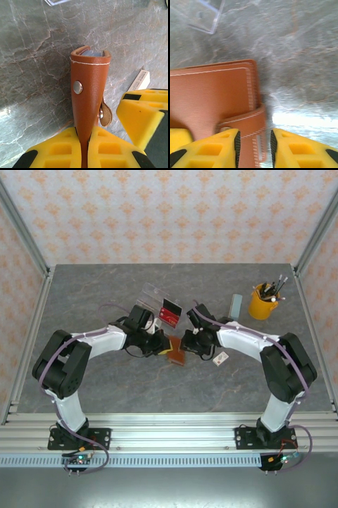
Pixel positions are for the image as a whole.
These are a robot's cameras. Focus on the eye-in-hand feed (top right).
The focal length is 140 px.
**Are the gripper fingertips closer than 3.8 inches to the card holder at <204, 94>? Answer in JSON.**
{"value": true}

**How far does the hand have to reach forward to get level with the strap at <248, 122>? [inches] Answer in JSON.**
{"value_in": 0.6}

